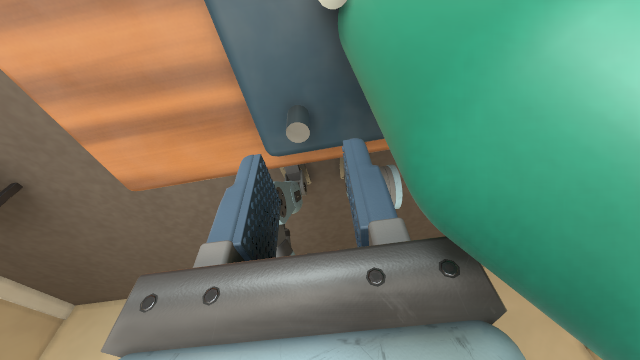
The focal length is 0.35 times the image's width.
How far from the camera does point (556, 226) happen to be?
2.7 cm

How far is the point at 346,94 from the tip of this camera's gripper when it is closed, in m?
0.072

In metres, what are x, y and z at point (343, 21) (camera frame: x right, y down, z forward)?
(0.011, -0.076, 0.114)

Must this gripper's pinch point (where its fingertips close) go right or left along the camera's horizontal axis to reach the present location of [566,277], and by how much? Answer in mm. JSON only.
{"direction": "right", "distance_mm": 34}

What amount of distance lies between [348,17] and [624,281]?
115 mm

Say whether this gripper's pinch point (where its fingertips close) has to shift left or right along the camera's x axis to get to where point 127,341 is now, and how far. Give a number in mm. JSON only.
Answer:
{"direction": "left", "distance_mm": 41}

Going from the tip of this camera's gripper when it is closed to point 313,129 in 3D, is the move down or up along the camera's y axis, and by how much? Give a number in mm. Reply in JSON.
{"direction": "up", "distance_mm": 36}

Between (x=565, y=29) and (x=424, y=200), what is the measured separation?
1.16 inches

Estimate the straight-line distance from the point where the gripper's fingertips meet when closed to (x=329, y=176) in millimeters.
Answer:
1153

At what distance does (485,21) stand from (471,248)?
0.114 feet

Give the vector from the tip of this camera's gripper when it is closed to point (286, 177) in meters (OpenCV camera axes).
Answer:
(-0.159, -0.009, 1.052)

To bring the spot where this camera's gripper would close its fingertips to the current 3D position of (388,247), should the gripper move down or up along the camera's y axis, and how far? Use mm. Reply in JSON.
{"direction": "down", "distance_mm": 21}

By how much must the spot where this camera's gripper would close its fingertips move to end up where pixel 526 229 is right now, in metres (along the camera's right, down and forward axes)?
(0.032, 0.009, -0.102)

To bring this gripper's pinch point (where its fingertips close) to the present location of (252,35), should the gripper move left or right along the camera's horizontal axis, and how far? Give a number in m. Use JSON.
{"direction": "left", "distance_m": 0.033}

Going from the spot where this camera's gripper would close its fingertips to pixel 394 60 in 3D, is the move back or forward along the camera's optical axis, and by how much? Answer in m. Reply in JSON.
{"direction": "back", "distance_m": 0.078}

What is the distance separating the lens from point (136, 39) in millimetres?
157

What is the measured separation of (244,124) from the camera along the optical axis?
0.670 ft

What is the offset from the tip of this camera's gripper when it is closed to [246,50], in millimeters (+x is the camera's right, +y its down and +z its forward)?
(-38, -75, 14)

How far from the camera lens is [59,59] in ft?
0.533

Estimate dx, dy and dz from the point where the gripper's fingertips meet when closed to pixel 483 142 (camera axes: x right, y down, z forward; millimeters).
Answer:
(28, -2, -100)
